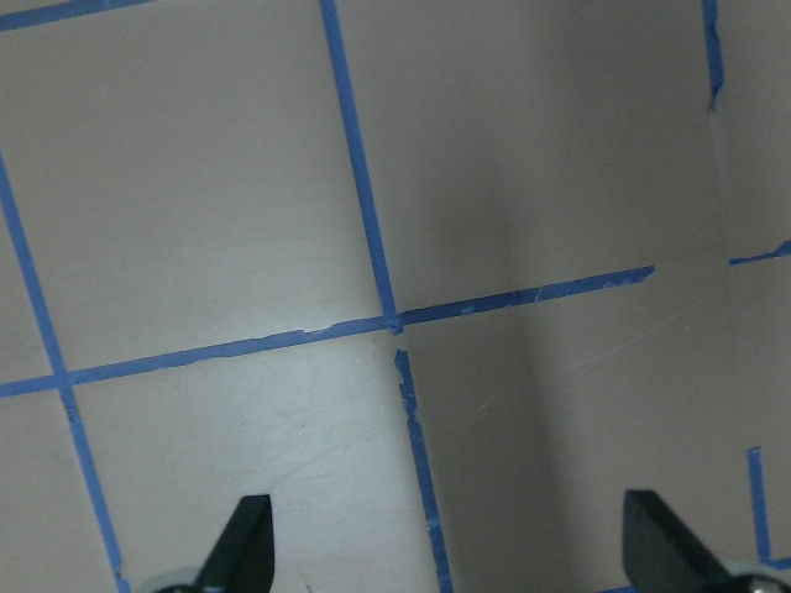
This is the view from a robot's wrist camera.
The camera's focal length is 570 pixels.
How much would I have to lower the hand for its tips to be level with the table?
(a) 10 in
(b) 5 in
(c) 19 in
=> a
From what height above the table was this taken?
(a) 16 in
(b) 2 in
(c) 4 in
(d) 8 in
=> a
